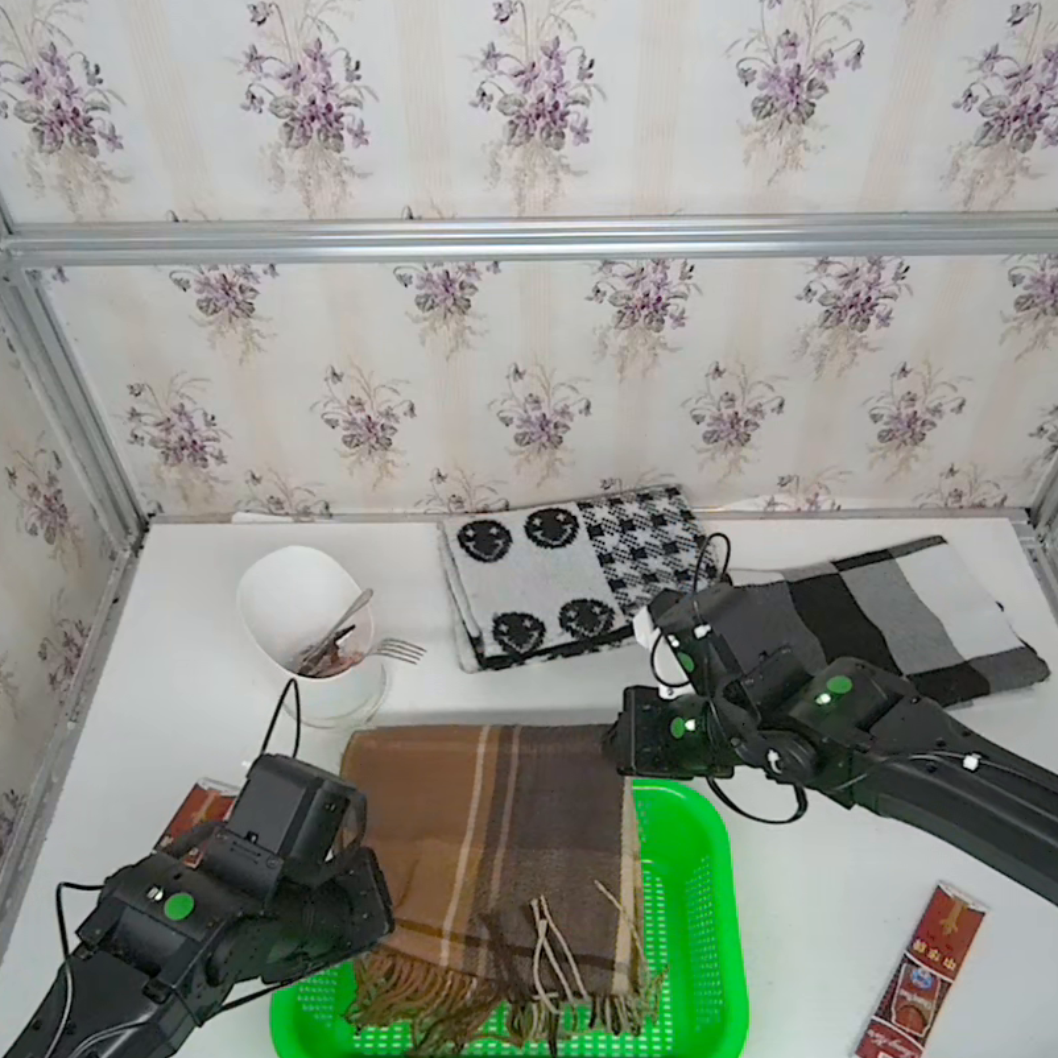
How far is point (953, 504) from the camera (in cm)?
127.7
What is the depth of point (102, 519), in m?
1.219
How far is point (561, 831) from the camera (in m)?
0.824
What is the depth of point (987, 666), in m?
1.059
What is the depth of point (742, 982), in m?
0.772
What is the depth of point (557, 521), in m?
1.164
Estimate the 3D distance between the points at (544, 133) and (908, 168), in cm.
36.0
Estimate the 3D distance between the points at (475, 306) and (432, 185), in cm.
14.1
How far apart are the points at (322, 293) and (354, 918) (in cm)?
67.4
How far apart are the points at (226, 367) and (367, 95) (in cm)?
35.3
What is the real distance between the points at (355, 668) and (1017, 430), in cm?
84.8
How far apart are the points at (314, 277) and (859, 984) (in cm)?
88.5
